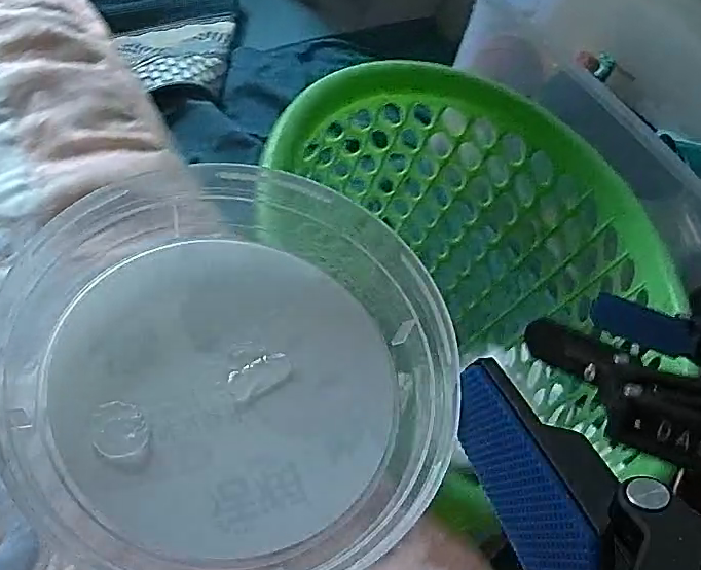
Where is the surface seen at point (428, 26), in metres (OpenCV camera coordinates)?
(0.146, -0.433, 1.016)

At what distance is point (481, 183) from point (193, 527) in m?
0.35

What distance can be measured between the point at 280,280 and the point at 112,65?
0.23 metres

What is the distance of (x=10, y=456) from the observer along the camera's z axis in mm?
101

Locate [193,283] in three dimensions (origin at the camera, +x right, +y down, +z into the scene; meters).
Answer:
(-0.032, 0.000, 0.128)

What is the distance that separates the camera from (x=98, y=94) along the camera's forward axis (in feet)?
0.91

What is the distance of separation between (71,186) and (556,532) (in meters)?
0.23

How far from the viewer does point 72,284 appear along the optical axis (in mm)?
118

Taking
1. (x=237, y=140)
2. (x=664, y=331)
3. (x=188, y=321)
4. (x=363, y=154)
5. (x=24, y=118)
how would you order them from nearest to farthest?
(x=188, y=321), (x=24, y=118), (x=664, y=331), (x=363, y=154), (x=237, y=140)

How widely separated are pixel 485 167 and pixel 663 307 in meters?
0.15

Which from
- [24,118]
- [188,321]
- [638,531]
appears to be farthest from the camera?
[24,118]

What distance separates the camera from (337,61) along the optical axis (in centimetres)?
86.8

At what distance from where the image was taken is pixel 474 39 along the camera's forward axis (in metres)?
0.67

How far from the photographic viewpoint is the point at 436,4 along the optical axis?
99.0 cm

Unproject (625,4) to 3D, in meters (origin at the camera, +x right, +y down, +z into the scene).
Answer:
(0.415, -0.377, 0.788)

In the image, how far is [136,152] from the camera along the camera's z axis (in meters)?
0.27

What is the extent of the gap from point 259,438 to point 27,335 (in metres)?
0.05

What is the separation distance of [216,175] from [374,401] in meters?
0.06

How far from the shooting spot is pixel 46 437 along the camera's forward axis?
0.347 feet

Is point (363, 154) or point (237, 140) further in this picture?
point (237, 140)

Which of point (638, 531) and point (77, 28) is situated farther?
point (77, 28)

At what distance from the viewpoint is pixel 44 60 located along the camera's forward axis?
0.910 feet

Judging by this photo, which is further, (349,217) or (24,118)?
(24,118)
